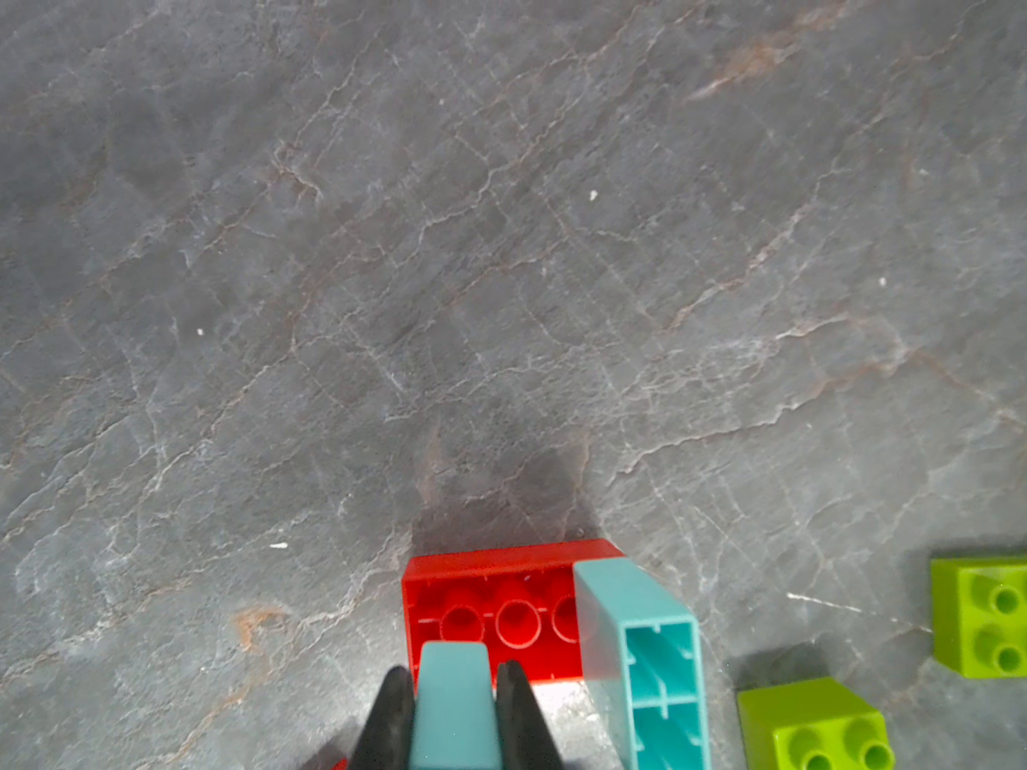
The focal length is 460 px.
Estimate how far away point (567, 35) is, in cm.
15.3
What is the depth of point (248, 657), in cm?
15.5
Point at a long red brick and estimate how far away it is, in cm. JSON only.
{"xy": [492, 610], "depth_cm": 13.2}
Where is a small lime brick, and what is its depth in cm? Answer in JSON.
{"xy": [824, 754], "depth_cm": 12.9}
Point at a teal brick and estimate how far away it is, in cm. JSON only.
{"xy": [455, 726], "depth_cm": 7.4}
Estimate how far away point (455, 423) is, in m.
0.154
